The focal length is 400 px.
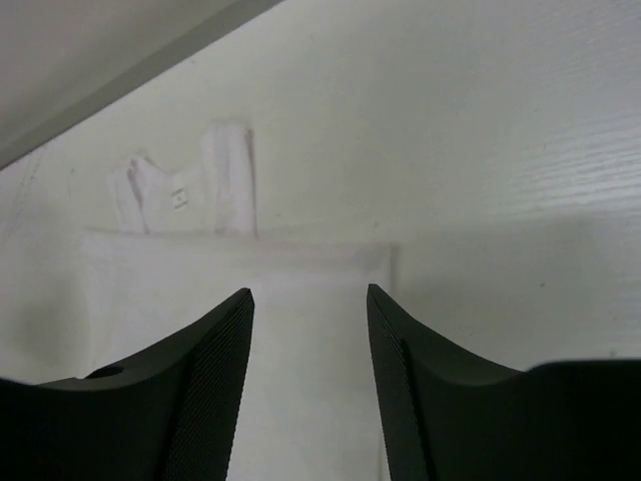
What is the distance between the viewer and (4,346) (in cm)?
55.7

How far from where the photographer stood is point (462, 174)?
20.8cm

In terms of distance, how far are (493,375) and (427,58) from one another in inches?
7.71

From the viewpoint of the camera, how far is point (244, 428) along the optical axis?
0.302 meters

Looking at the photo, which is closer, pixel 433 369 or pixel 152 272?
pixel 433 369

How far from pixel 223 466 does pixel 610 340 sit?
0.173 meters

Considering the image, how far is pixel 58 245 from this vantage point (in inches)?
17.90

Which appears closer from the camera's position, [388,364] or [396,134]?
[388,364]

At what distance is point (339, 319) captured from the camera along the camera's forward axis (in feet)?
0.828

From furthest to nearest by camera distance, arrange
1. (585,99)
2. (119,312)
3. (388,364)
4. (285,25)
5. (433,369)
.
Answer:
(119,312), (285,25), (585,99), (388,364), (433,369)

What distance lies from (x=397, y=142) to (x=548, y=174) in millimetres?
80

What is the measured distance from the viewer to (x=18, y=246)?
0.516 meters

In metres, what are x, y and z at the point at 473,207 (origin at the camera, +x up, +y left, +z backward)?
(0.019, -0.079, -0.206)

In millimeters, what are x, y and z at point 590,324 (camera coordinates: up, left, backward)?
(-37, -124, -180)

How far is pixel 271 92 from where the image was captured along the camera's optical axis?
0.275 meters

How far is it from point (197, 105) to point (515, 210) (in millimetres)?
250

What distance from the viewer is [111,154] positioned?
1.267 ft

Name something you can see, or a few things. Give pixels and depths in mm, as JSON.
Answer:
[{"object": "straps", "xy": [225, 170], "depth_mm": 301}, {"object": "folded cloth", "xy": [199, 271], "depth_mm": 322}]
